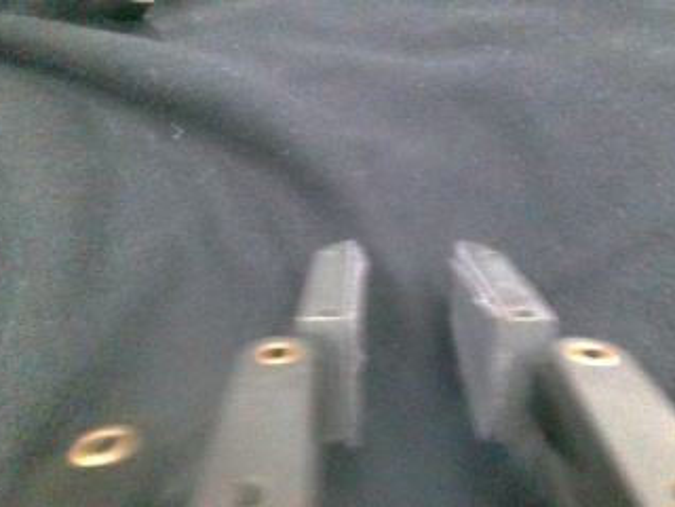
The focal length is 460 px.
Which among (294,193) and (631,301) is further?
(294,193)

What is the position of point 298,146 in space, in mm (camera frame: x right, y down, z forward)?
(-12, -35, 151)

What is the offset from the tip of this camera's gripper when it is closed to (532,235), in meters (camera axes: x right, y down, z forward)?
(0.037, -0.011, 0.009)

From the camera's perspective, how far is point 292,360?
0.07 m

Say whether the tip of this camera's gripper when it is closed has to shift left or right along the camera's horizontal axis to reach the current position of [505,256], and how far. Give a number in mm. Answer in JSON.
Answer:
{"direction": "right", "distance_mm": 29}

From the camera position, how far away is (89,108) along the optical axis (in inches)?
6.97

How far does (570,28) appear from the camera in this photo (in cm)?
16.9

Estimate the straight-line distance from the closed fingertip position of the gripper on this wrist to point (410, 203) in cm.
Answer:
3.3

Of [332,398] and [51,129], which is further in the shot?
[51,129]

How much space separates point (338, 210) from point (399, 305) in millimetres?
39

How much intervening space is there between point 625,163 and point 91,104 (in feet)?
0.61

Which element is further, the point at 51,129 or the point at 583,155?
the point at 51,129

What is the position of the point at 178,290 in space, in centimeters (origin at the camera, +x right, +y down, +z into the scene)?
(-4.3, 1.0, 12.6)

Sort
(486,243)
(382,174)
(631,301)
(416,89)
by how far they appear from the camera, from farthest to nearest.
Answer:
(416,89) > (382,174) > (486,243) > (631,301)

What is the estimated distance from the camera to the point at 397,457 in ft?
0.29

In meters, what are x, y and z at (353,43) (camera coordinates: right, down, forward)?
(0.007, -0.083, 0.181)

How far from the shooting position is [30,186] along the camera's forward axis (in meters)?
0.15

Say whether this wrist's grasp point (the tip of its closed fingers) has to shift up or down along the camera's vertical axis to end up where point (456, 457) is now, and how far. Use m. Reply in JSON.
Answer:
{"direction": "down", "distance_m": 0.033}

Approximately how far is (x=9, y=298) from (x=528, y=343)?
12.9 centimetres

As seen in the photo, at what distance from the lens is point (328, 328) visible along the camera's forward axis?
0.249 feet

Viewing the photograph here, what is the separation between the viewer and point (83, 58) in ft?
0.59

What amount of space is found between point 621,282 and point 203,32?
0.18 metres

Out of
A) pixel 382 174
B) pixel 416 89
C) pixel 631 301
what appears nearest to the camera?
pixel 631 301

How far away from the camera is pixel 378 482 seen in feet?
0.28

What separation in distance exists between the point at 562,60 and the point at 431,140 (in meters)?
0.06

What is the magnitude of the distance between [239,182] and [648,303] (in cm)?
12.1

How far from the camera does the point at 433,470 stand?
0.09 meters
